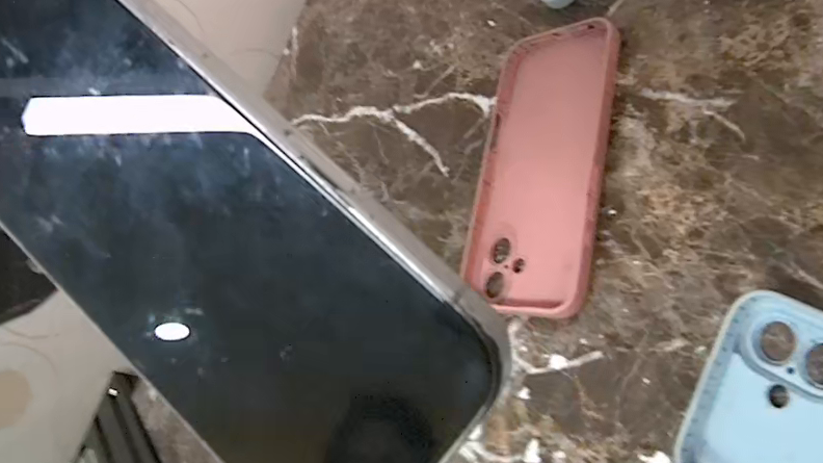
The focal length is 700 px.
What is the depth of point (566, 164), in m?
0.356
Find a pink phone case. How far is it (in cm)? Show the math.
Location: (529, 251)
Edges: (520, 314), (561, 29)
Size in pixels = √((561 - 520)² + (314 - 29)²) = 288 px
True size ≈ 15.1 cm
Distance from the camera = focal length · true size / size in pixels = 700 · 15.1 / 288 = 36.7 cm
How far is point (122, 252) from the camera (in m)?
0.151
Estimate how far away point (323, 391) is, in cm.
13.2
